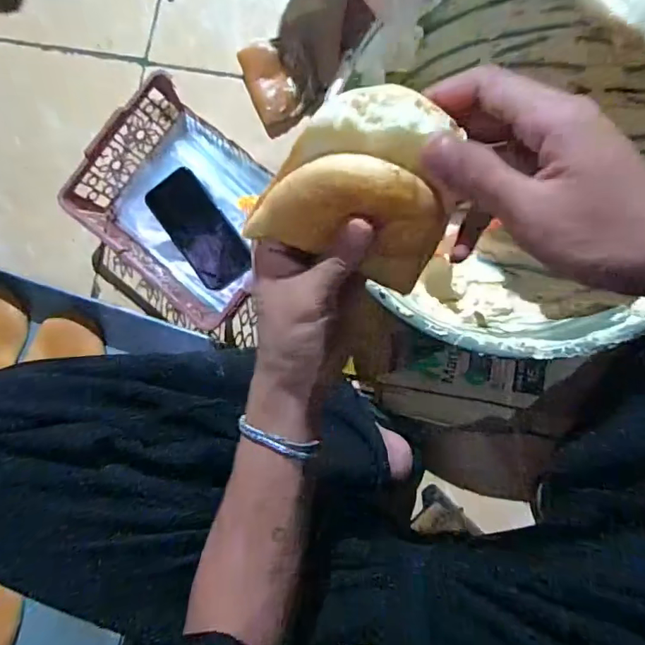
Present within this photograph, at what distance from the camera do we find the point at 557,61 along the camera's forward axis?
1.884 feet

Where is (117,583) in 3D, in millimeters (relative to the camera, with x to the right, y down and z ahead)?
(-143, 182, 344)

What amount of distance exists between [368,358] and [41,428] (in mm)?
414

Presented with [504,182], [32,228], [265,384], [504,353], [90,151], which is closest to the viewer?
[504,182]

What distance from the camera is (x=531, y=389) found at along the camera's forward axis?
2.068 feet

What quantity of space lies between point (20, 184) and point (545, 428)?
823 mm

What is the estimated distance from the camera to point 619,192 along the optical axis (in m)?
0.207

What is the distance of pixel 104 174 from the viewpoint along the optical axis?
26.77 inches

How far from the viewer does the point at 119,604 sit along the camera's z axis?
0.342m

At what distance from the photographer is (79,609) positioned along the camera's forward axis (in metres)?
0.341

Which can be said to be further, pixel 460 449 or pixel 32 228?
pixel 32 228

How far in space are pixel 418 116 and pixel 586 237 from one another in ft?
0.301

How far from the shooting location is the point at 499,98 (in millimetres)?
219

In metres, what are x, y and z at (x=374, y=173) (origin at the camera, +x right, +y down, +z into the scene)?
(0.024, -0.070, 0.226)

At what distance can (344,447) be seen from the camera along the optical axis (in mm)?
516

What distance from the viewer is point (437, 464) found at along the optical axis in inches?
25.76

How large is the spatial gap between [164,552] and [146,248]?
46.3 centimetres

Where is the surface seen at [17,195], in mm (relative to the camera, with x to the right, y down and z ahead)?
(-466, -194, 732)

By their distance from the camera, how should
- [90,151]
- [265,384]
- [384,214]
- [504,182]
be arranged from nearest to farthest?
[504,182] → [384,214] → [265,384] → [90,151]

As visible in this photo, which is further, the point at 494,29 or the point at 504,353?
the point at 494,29

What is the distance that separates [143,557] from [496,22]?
644 millimetres

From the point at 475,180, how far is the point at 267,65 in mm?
563

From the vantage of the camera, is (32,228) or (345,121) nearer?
(345,121)
